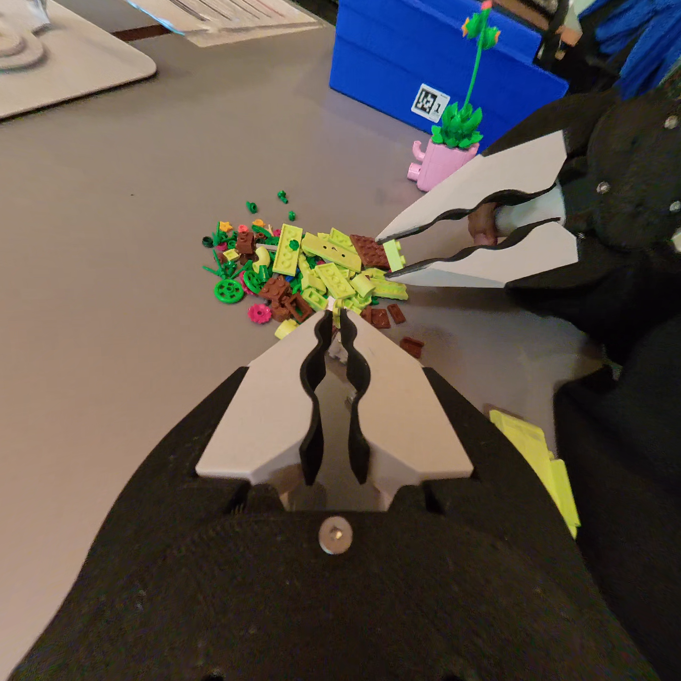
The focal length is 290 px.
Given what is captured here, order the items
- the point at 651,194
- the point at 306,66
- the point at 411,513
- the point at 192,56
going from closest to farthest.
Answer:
the point at 411,513 < the point at 651,194 < the point at 192,56 < the point at 306,66

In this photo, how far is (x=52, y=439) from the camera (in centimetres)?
13.2

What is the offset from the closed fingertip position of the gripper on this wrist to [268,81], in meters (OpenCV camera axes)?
(-0.087, -0.300, 0.195)

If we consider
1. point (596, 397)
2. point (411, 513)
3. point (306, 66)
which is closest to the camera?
point (411, 513)

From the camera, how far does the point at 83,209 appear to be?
0.19 meters

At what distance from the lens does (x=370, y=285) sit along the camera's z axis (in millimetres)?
208

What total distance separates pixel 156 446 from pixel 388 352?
73 mm

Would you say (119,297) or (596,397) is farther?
(596,397)

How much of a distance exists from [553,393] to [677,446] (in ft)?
0.24

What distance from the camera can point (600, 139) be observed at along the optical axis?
0.14m

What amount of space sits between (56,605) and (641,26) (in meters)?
2.58

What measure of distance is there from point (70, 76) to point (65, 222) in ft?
0.57

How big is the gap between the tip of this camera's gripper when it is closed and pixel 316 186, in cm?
18.6

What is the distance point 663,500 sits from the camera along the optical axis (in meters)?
0.16

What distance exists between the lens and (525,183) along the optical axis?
0.14 meters

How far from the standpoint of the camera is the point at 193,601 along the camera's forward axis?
4.3cm

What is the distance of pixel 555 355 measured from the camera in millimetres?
256

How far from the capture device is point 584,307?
0.26 m

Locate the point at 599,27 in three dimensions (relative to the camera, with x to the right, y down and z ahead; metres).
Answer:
(1.352, -1.636, 1.493)

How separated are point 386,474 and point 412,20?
17.97 inches

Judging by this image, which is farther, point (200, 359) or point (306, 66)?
point (306, 66)

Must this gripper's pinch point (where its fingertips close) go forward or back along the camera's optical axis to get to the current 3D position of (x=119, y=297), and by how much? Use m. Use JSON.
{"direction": "forward", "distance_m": 0.019}

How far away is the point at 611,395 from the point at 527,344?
7.2 cm

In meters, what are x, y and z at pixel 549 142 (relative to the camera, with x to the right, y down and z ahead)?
(0.104, -0.098, 0.142)

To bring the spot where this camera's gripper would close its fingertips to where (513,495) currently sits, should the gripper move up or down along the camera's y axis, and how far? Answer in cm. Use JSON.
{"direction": "down", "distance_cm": 4.7}

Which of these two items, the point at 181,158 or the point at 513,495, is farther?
the point at 181,158

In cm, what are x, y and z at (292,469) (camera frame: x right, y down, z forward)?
(-1.2, 3.1, 6.8)
